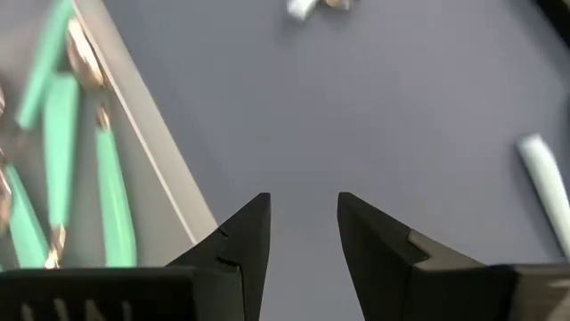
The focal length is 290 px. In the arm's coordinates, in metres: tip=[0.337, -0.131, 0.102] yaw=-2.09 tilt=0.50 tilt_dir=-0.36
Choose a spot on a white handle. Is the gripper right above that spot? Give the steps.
White handle: pixel (543, 169)
Spot straight below the gripper: (310, 205)
Offset right in the picture ~ 0.161 m
Offset up in the picture ~ 0.023 m
Picture right, in the arm's axes = (cos(yaw), sin(yaw)) = (cos(-2.09), sin(-2.09)) = (-0.496, -0.868)
Picture up, in the arm's axes = (-sin(yaw), cos(yaw)) = (0.868, -0.496)
Move = offset right * picture right + offset up * picture up = 0.161 * (-0.496, -0.868) + 0.023 * (0.868, -0.496) = (-0.060, -0.151) m
New position = tip + move = (0.337, -0.131) + (-0.060, -0.151) = (0.277, -0.282) m
Distance to move = sqrt((-0.060)**2 + (-0.151)**2) = 0.162 m
Lined up (within 0.02 m)? 0.162 >= 0.02, so no
